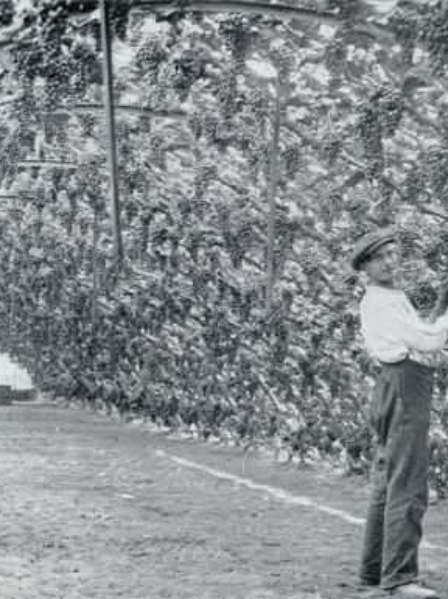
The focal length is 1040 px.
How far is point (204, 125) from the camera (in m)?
8.58
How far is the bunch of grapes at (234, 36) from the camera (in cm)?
650.0
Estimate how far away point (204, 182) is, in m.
10.34
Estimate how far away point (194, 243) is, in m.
11.89
